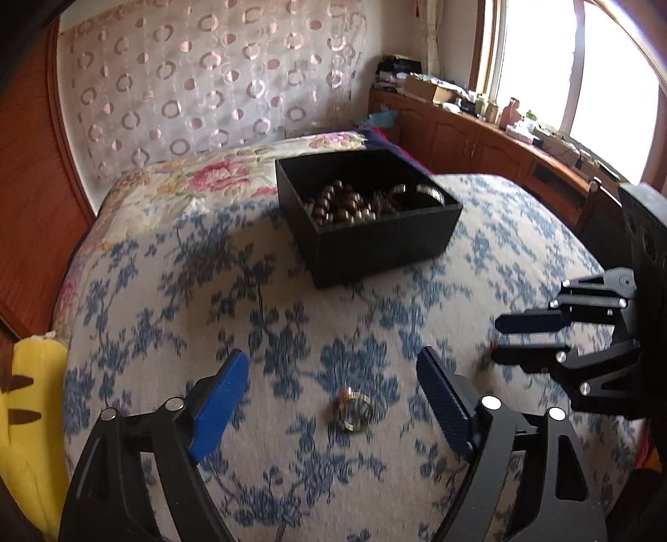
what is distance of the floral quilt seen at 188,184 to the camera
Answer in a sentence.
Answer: From the viewpoint of this photo, the floral quilt seen at 188,184 is 90.1 centimetres away.
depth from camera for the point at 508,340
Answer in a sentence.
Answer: The point at 508,340 is at a depth of 16.9 centimetres.
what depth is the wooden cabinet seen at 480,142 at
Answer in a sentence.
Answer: The distance from the camera to the wooden cabinet seen at 480,142 is 112.1 centimetres.
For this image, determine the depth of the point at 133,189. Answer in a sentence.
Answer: The depth of the point at 133,189 is 82.4 centimetres.
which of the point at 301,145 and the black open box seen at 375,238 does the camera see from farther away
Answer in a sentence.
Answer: In this photo, of the point at 301,145 and the black open box seen at 375,238, the more distant one is the point at 301,145.
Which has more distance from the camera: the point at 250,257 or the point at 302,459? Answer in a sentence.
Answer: Between the point at 250,257 and the point at 302,459, the one that lies farther from the camera is the point at 250,257.
